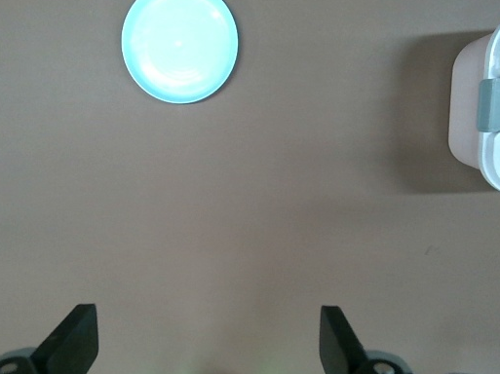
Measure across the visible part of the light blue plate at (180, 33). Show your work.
True size ~ 18.4 cm
Opposite edges: (122, 41), (237, 41)
Size in pixels = 237 - 122 = 115 px
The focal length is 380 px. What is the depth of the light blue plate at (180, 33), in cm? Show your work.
Depth = focal length * true size / size in pixels = 380 * 18.4 / 115 = 60.8 cm
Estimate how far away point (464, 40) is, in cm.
59.2
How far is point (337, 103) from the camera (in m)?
0.621
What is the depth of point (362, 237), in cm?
66.4
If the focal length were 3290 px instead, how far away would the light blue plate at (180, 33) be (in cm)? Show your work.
Depth = focal length * true size / size in pixels = 3290 * 18.4 / 115 = 526.4 cm
